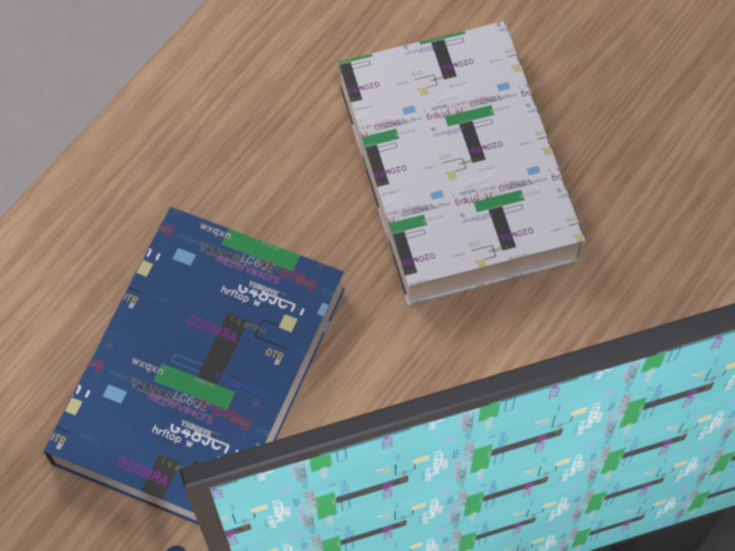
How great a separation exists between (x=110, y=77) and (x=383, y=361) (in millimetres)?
1018

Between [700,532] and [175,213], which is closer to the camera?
[700,532]

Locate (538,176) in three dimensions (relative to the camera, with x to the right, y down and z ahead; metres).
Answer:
(0.122, -0.071, 1.163)

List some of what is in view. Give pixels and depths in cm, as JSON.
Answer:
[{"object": "book", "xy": [194, 360], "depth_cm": 111.2}]

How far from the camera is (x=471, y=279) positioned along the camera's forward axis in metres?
1.155

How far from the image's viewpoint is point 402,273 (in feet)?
3.800

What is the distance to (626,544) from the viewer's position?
3.375ft

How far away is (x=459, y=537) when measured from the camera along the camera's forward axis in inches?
31.83

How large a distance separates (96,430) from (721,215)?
0.472m

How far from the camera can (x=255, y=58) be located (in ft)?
4.085

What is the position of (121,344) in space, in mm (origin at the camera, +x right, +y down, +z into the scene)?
(-168, 47, 1117)

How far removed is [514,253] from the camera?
1138 millimetres

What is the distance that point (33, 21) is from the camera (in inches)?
82.22

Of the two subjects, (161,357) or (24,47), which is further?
(24,47)

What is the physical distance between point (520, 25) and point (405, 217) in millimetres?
204

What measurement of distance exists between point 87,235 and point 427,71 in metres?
0.276

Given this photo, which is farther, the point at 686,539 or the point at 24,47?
the point at 24,47

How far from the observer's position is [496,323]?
45.42 inches
